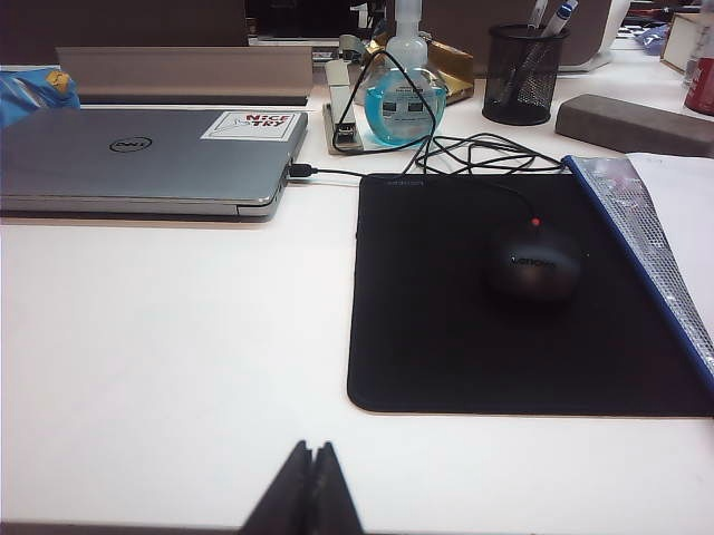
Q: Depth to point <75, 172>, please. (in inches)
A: roughly 18.1in
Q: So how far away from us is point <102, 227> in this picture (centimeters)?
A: roughly 42.0cm
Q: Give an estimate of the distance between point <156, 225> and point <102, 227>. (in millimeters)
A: roughly 43mm
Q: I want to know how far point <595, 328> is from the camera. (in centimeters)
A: roughly 31.1cm
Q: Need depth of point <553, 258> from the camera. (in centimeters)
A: roughly 32.6cm
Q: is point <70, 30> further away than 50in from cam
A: no
